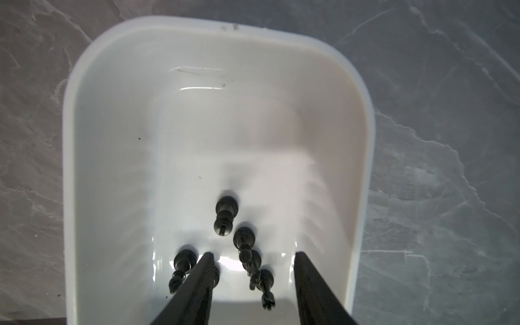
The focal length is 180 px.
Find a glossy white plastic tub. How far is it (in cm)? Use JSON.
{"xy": [204, 110], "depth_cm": 15.5}
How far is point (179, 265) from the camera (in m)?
0.158
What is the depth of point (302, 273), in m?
0.079
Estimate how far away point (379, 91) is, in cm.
16.7
